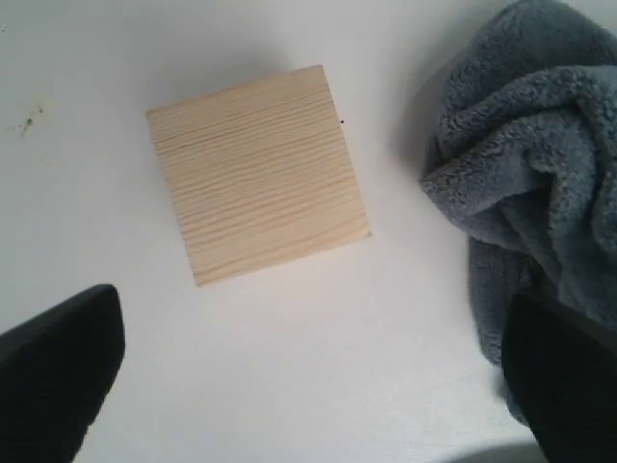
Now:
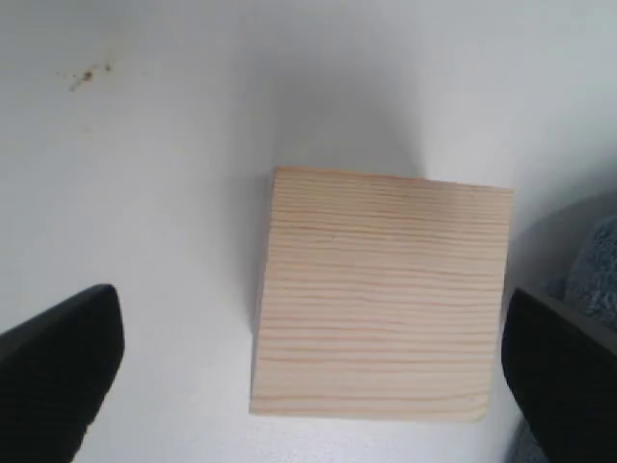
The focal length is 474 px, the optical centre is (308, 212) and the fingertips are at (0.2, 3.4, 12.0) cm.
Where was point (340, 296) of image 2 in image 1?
[227, 184]
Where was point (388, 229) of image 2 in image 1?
[243, 125]
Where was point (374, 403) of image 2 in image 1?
[280, 250]
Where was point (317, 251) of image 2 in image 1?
[198, 159]
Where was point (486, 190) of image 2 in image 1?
[302, 71]
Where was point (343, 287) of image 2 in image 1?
[227, 178]
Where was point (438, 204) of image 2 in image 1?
[272, 94]
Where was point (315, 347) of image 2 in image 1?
[223, 226]
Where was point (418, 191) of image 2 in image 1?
[254, 90]
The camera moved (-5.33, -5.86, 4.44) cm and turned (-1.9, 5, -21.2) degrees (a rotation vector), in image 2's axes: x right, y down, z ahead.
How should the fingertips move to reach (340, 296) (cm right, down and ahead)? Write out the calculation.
Same point in image 1: (227, 184)
Lens distortion: small
Corrected for the turn = (227, 184) rotated by (1.9, -5, 21.2) degrees = (203, 132)
Shift in y = 132 - 296 = -164 px
Pixels from centre = 132 - 212 = -80 px
Depth = (focal length × move down - pixels from centre × move ahead) / shift = (474 × (-5.86) - (-80) × 4.44) / (-164) = (-2777.64 - (-355.2)) / (-164) = -2422.44 / (-164) = 14.8 cm
Right of the camera = (x - centre x) × depth / focal length = (340 - 308) × 14.8 / 474 = 1.0 cm
Down from the camera = (y - centre y) × depth / focal length = (296 - 212) × 14.8 / 474 = 2.6 cm
From the fingertips = (right, down, depth) - fingertips = (1.0, 2.6, 14.8) - (0.2, 3.4, 12.0) = (0.8, -0.8, 2.8) cm
Would closing now pinch that exact spot? no
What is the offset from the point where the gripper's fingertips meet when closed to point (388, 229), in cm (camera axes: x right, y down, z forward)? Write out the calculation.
Same point in image 1: (243, 125)
Lens distortion: small
Corrected for the turn = (243, 125) rotated by (1.9, -5, 21.2) degrees = (240, 82)
Shift in x = 240 - 388 = -148 px
Pixels from centre = 240 - 308 = -68 px
Depth = (focal length × move right - pixels from centre × move ahead) / shift = (474 × (-5.33) - (-68) × 4.44) / (-148) = (-2526.42 - (-301.92)) / (-148) = -2224.5 / (-148) = 15.0 cm
Right of the camera = (x - centre x) × depth / focal length = (388 - 308) × 15.0 / 474 = 2.5 cm
Down from the camera = (y - centre y) × depth / focal length = (229 - 212) × 15.0 / 474 = 0.5 cm
From the fingertips = (right, down, depth) - fingertips = (2.5, 0.5, 15.0) - (0.2, 3.4, 12.0) = (2.3, -2.9, 3.0) cm
Would closing now pinch that exact spot? no
